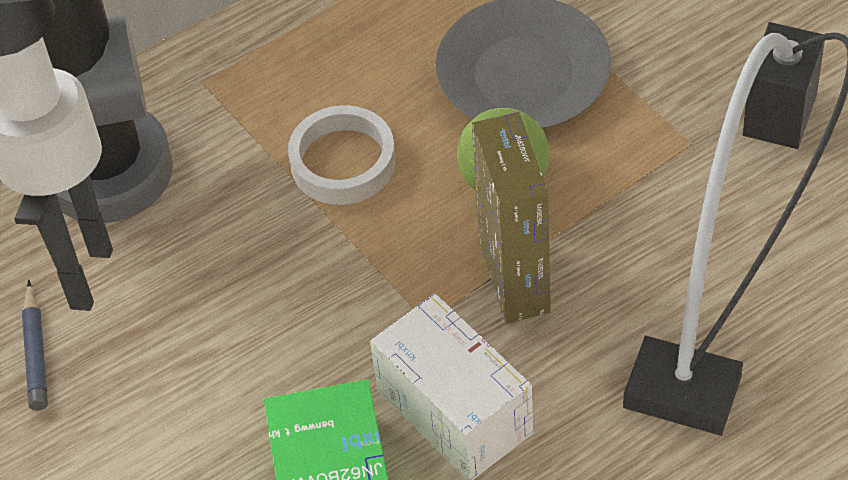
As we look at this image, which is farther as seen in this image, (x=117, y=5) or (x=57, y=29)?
(x=117, y=5)

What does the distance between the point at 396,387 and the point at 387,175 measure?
9.61 inches

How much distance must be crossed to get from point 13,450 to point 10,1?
0.579 meters

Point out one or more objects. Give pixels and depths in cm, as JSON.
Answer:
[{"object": "marker", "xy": [34, 352], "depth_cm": 177.1}, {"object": "plate", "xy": [524, 60], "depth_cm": 194.3}]

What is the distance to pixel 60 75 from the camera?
54.46 inches

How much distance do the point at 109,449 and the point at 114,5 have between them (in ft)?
2.392

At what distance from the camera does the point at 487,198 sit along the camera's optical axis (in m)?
1.701

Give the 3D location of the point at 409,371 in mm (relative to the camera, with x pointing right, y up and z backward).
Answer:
(-12, -105, -1664)

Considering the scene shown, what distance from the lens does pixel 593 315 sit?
1778mm

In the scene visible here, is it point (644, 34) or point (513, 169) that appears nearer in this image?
point (513, 169)

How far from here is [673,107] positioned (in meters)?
1.906

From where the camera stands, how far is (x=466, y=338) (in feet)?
5.511

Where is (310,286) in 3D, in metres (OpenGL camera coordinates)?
(-0.099, -0.041, -1.814)

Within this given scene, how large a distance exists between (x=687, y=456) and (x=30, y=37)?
680mm

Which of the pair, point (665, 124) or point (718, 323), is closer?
point (718, 323)

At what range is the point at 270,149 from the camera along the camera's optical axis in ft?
6.247

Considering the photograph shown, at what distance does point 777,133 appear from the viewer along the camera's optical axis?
1860 millimetres

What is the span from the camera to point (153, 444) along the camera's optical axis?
1729 mm
